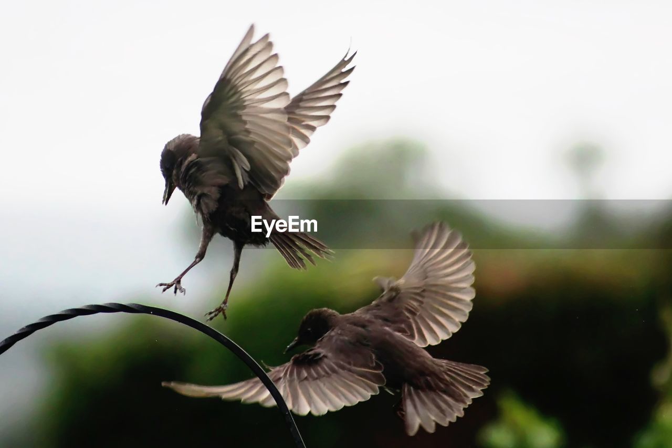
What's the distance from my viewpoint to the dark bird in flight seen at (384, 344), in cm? 80.6 cm
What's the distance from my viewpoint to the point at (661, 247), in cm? 108.5 cm
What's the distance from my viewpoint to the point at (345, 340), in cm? 79.0 cm
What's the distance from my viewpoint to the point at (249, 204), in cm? 78.0 cm
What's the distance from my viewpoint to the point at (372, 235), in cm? 102.6 cm
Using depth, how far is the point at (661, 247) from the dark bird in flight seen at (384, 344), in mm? 400 mm
